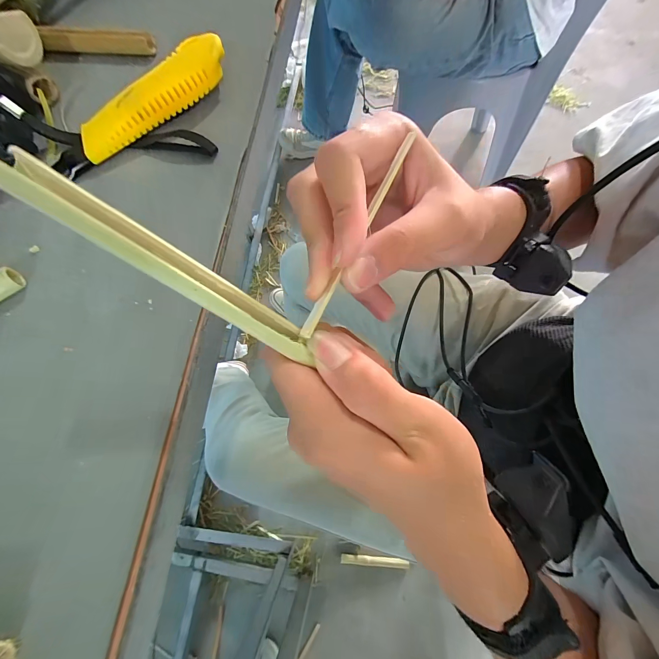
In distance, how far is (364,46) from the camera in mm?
589

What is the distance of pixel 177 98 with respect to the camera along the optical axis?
0.672 feet

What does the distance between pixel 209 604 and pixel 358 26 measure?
1.37m

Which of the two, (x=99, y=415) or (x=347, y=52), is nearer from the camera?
(x=99, y=415)

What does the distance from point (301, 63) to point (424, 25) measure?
3.518ft

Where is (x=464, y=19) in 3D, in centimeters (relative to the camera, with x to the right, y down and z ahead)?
(25.4, -58.5, 57.3)

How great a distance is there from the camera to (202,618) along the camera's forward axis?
79.1 centimetres

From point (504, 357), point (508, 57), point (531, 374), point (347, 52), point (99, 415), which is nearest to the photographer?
point (99, 415)

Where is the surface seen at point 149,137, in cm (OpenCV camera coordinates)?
(-12.5, -13.3, 21.0)

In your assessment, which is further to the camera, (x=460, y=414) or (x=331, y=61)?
(x=331, y=61)

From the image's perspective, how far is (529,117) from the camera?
0.81m

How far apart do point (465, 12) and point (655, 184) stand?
60.7cm

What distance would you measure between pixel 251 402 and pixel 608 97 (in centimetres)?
190.5

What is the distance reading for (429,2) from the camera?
0.55 metres

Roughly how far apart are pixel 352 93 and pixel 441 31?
517 mm

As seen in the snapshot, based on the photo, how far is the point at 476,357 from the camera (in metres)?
0.40

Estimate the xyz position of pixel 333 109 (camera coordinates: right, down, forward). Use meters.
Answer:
(0.015, -0.763, 1.052)

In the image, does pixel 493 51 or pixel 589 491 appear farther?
pixel 493 51

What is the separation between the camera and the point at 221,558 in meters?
0.81

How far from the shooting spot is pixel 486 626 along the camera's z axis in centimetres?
15.9

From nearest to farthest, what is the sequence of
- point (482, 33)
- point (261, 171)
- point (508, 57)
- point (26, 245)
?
point (26, 245) < point (482, 33) < point (508, 57) < point (261, 171)

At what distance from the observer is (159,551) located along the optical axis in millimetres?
150

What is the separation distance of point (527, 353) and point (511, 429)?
3.78 inches
